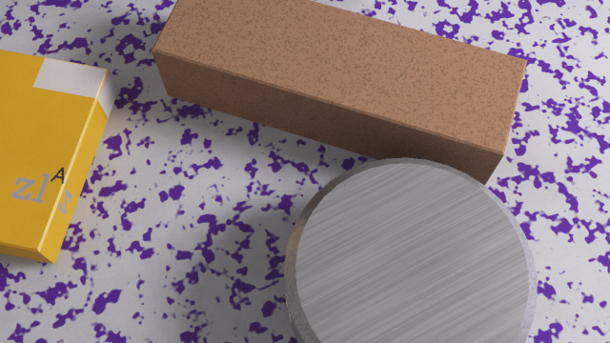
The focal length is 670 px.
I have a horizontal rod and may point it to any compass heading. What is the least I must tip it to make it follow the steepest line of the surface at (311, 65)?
0 degrees.
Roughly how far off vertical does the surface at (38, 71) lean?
90 degrees.
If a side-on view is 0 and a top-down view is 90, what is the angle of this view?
66 degrees.
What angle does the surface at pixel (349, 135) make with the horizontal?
90 degrees.
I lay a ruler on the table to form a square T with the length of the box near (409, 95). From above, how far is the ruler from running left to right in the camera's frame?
70 degrees.
